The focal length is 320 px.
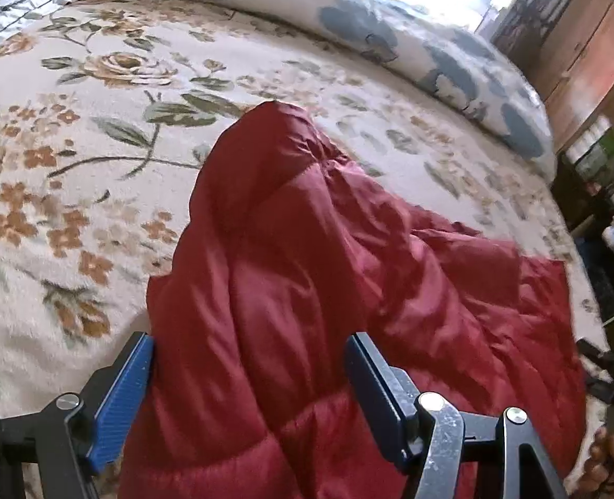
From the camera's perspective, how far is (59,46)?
1.019ft

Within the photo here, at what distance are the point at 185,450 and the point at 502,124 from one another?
44.65 inches

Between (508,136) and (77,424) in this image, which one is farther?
(508,136)

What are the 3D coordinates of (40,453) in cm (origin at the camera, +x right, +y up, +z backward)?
(-5.5, -4.6, -4.1)

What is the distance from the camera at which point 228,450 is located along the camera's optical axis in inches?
3.86

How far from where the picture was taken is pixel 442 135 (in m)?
0.635

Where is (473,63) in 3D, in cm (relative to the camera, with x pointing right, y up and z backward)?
(56.2, 58.0, -80.9)

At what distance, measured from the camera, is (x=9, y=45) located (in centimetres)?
27.0

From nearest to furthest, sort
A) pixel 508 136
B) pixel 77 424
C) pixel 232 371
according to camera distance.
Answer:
1. pixel 77 424
2. pixel 232 371
3. pixel 508 136

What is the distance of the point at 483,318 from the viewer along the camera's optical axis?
0.205m

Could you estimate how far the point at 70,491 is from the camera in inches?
1.40

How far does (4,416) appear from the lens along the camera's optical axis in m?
0.110

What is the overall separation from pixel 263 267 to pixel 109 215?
0.166 m

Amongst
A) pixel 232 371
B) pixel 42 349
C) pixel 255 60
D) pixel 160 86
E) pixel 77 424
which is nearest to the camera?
pixel 77 424

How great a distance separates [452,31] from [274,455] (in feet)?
4.015

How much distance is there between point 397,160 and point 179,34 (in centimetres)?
42.7

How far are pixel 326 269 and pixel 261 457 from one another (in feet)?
0.277

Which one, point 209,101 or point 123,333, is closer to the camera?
point 123,333

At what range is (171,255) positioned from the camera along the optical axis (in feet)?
0.765

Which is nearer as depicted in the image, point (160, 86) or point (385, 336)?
point (385, 336)

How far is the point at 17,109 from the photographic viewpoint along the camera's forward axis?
8.94 inches

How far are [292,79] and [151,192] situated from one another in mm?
343

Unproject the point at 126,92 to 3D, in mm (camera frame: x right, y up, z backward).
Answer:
(-208, 192, -308)
